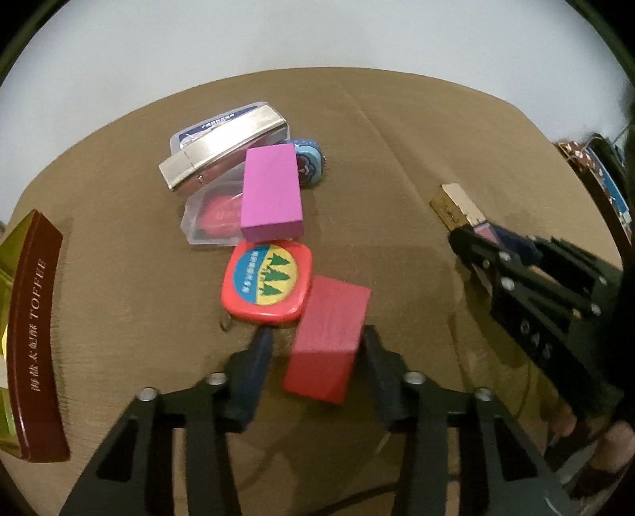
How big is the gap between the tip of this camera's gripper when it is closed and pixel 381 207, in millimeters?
85

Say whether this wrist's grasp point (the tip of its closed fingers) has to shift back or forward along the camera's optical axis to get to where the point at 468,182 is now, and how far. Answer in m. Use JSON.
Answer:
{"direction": "forward", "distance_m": 0.027}

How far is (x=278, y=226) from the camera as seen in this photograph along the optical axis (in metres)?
0.110

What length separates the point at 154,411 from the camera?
0.187 ft

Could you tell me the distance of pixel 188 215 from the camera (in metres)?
0.138

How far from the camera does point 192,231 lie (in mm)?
135

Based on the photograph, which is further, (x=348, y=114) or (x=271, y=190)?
(x=348, y=114)

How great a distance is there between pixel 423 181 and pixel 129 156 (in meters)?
0.282

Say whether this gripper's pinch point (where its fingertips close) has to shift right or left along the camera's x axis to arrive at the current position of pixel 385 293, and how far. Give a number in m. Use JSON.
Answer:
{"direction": "right", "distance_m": 0.036}

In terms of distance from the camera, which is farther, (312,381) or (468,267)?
(468,267)

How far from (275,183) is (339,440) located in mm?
128

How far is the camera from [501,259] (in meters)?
0.097

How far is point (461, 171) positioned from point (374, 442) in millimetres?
199

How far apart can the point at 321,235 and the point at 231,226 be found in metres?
0.052

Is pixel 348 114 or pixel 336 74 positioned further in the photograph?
pixel 336 74

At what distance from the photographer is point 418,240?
134 mm

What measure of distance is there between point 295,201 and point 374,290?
0.192ft

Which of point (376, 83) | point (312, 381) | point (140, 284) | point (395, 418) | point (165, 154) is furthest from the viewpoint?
point (376, 83)

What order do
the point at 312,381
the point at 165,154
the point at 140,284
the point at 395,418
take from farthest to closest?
the point at 165,154 → the point at 140,284 → the point at 312,381 → the point at 395,418

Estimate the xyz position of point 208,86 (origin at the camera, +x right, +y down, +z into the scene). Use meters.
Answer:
(-0.153, -0.261, 0.248)

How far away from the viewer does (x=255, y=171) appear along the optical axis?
0.397 feet

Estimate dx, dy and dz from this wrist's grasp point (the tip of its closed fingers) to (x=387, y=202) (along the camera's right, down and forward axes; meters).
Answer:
(0.045, -0.078, 0.015)

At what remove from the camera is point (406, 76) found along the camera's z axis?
0.263m

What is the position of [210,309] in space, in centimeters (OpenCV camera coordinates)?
(-5.5, 2.0, 11.8)

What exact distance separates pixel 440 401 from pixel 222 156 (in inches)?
6.10

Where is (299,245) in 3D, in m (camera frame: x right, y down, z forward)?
(-0.008, -0.013, 0.126)

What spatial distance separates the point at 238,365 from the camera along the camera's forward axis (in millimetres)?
86
